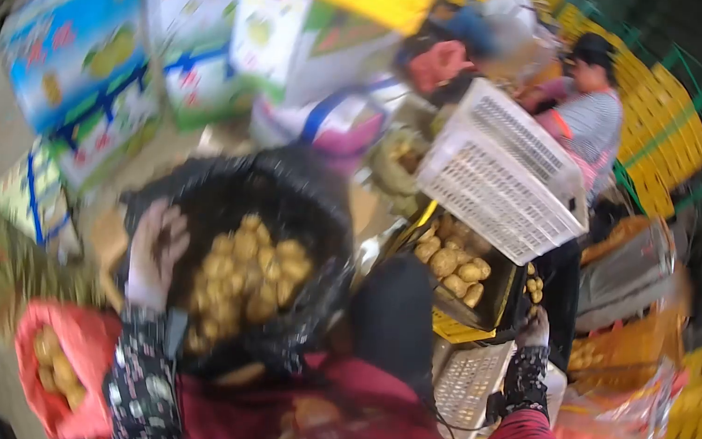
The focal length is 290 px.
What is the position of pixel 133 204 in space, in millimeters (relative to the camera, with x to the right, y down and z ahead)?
(-434, -30, 451)

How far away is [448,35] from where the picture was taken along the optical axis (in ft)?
5.904

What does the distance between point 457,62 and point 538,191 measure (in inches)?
39.64

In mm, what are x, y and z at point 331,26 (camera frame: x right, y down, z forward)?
(-38, -397, 492)

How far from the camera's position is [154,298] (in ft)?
1.003

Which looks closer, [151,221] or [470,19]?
[151,221]

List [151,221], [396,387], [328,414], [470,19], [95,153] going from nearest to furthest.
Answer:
[151,221], [328,414], [396,387], [95,153], [470,19]

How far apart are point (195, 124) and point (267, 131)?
1.100 ft

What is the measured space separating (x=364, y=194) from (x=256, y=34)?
0.479 m

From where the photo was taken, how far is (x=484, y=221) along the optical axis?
2.590 ft

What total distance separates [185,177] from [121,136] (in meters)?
0.461

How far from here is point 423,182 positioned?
83.3cm

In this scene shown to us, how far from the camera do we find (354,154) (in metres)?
0.841

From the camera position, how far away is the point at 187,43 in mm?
646

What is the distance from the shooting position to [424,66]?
1.376 meters

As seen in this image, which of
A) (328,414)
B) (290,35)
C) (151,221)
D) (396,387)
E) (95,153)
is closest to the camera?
(151,221)

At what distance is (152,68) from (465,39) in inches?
80.35

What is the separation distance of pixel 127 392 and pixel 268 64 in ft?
2.323

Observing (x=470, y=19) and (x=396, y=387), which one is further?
(x=470, y=19)

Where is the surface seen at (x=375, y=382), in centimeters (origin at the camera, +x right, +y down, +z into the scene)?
(4.4, 28.6, 44.4)

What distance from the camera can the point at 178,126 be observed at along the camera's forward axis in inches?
35.28

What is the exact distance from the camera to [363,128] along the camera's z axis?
0.738m

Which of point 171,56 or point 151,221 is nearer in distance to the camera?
point 151,221
